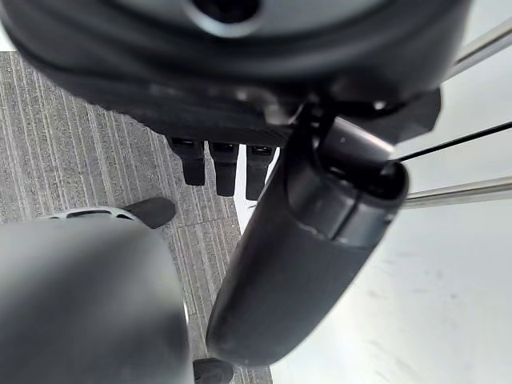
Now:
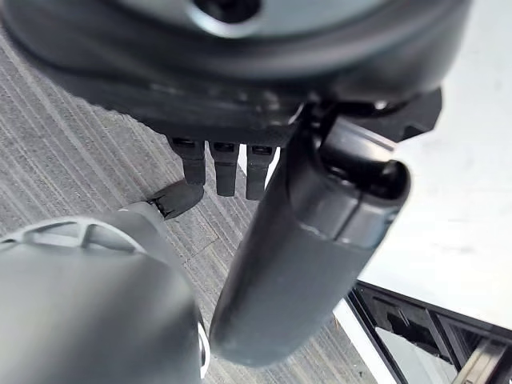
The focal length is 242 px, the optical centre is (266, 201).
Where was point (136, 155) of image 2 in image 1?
[152, 191]
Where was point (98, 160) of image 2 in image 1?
[117, 185]
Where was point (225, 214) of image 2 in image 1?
[210, 273]
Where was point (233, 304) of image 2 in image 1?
on the gripper
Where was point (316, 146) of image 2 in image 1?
on the gripper
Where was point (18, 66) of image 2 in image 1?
hidden
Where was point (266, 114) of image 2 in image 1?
on the gripper
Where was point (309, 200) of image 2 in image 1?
on the gripper
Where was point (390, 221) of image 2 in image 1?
on the gripper
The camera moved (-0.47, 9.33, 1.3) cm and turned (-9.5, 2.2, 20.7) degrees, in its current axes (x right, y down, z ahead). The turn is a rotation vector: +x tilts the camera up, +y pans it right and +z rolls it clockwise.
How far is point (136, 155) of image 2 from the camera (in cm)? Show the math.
In image 1: (152, 191)
Lens distortion: small
With the camera's turn undone = (152, 191) rotated by (9.5, -2.2, -20.7) degrees = (137, 195)
Parallax in y = 195 - 155 = 40 px
Pixels from centre = 195 - 201 = -6 px
Depth = (focal length * move down - pixels from centre * move ahead) / parallax = (242 * 9.33 - (-6) * 1.3) / 40 = (2257.86 - (-7.8)) / 40 = 2265.66 / 40 = 56.6 cm
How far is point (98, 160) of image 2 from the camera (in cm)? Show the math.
In image 1: (117, 185)
Lens distortion: small
With the camera's turn undone = (117, 185) rotated by (9.5, -2.2, -20.7) degrees = (100, 202)
Parallax in y = 202 - 160 = 42 px
Pixels from centre = 202 - 201 = 1 px
Depth = (focal length * move down - pixels from centre * move ahead) / parallax = (242 * 9.33 - 1 * 1.3) / 42 = (2257.86 - 1.3) / 42 = 2256.56 / 42 = 53.7 cm
